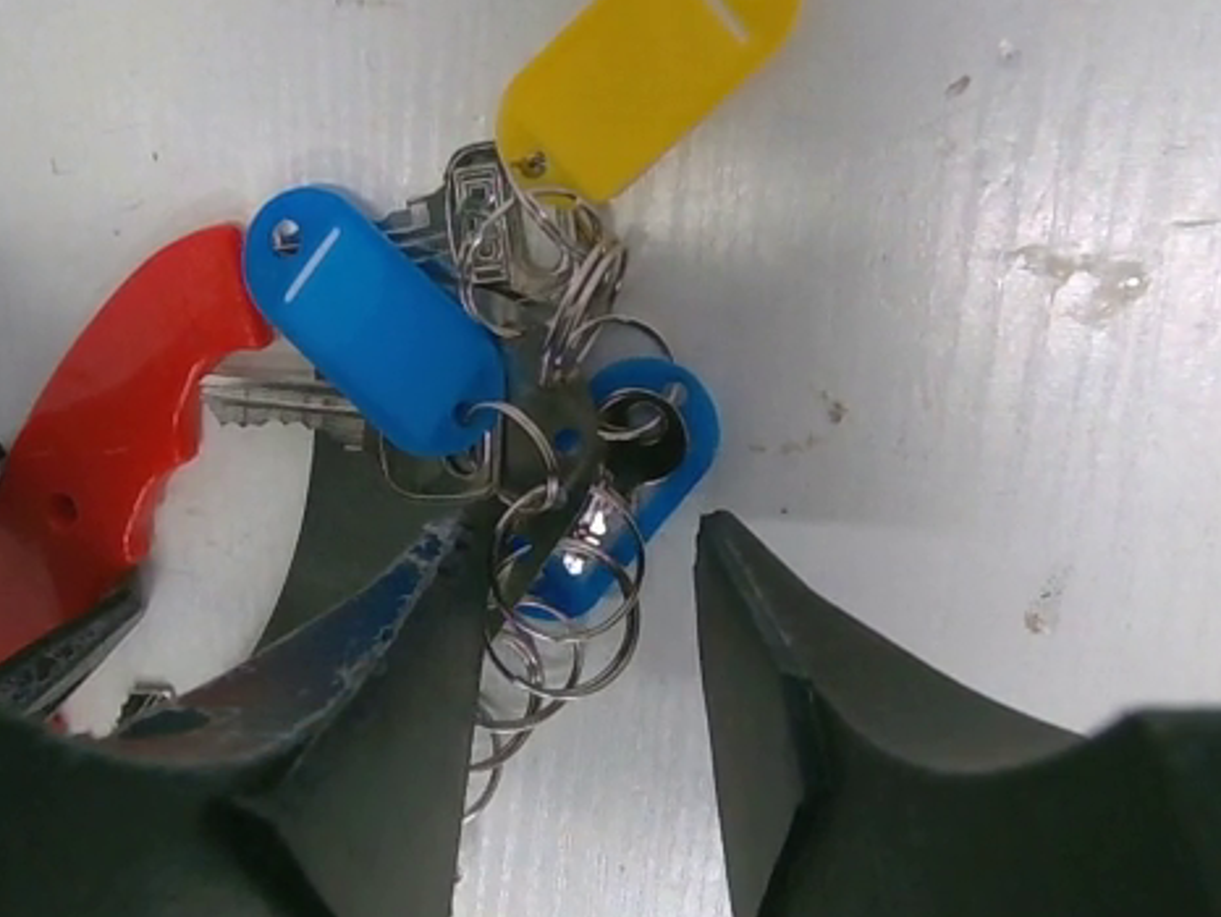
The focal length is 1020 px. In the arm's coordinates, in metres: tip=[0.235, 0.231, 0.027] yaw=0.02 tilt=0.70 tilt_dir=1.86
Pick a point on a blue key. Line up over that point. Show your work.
Blue key: at (402, 349)
Spot straight below the gripper: (599, 526)
Gap right in the picture ≈ -0.028 m
Gap up in the picture ≈ 0.027 m
Picture right, in the arm's axes = (cos(yaw), sin(yaw)) = (cos(0.02), sin(0.02)) = (1.000, 0.020)
Picture up, in the arm's axes = (-sin(yaw), cos(yaw)) = (-0.020, 1.000)
Move = gap right × picture right + gap up × picture up = -0.028 × (1.000, 0.020) + 0.027 × (-0.020, 1.000) = (-0.029, 0.026) m
New position = tip + move = (0.235, 0.231) + (-0.029, 0.026) = (0.206, 0.257) m
Length of the move = √((-0.029)² + 0.026²) = 0.039 m
Already lined up (within 0.02 m)? 0.039 ≥ 0.02, so no
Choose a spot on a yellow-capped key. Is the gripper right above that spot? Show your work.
Yellow-capped key: at (693, 17)
Spot straight below the gripper: (599, 526)
Gap right in the picture ≈ 0.012 m
Gap up in the picture ≈ 0.073 m
Picture right, in the arm's axes = (cos(yaw), sin(yaw)) = (cos(0.02), sin(0.02)) = (1.000, 0.020)
Picture up, in the arm's axes = (-sin(yaw), cos(yaw)) = (-0.020, 1.000)
Move = gap right × picture right + gap up × picture up = 0.012 × (1.000, 0.020) + 0.073 × (-0.020, 1.000) = (0.011, 0.073) m
New position = tip + move = (0.235, 0.231) + (0.011, 0.073) = (0.246, 0.304) m
Length of the move = √(0.011² + 0.073²) = 0.074 m
Lined up (within 0.02 m)? 0.074 ≥ 0.02, so no
